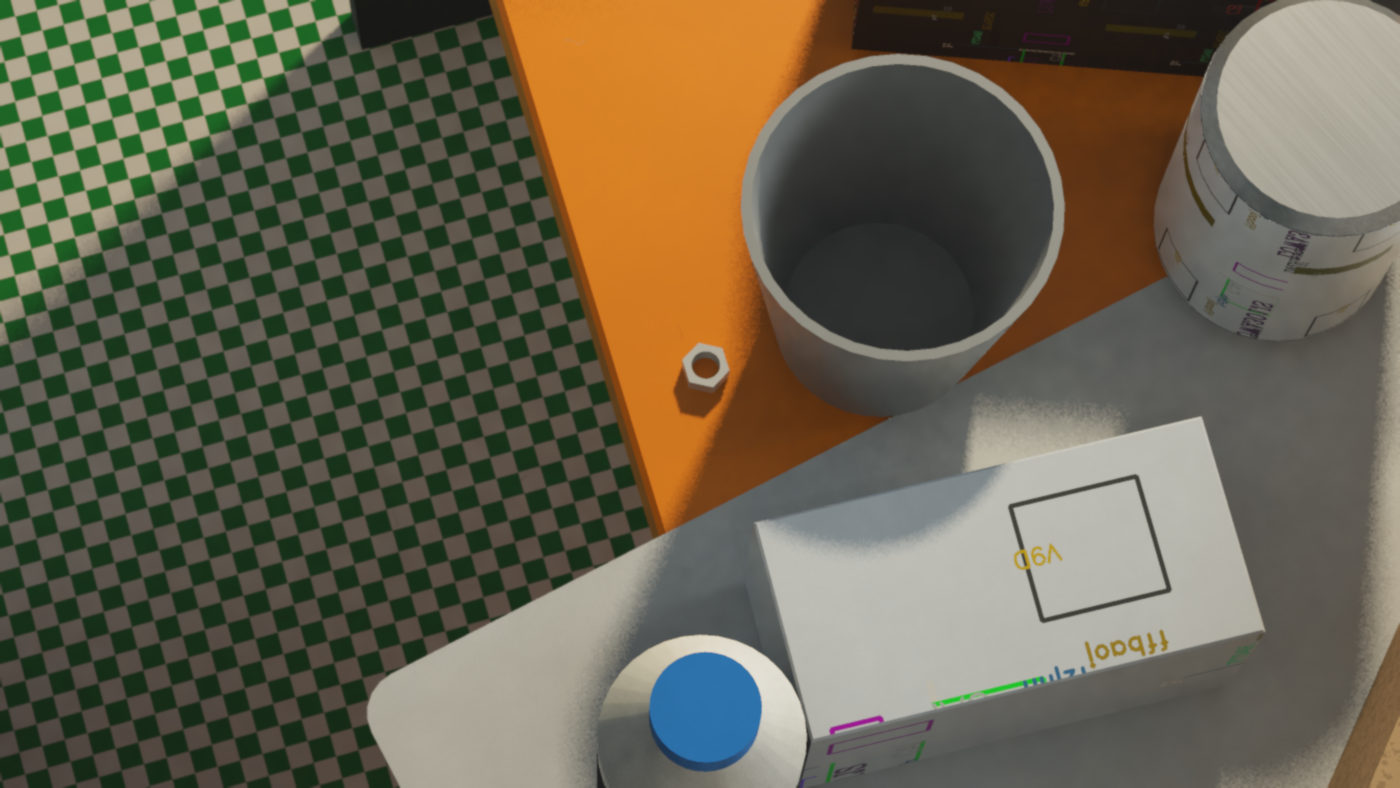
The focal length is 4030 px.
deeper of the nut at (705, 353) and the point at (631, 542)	the point at (631, 542)
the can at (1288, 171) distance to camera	1.14 meters
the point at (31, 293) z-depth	1.99 meters
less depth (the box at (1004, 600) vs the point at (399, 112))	the box at (1004, 600)
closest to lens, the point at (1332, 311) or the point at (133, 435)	the point at (1332, 311)
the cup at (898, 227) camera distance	1.25 meters
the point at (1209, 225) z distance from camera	1.18 meters
